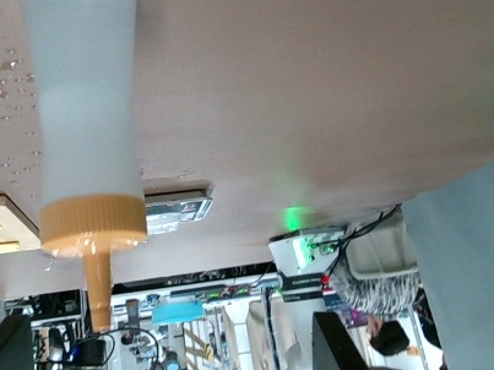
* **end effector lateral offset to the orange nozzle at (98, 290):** Left: 4 centimetres
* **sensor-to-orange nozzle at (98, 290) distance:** 24 centimetres
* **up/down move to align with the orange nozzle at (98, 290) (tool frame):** Down: 2 centimetres
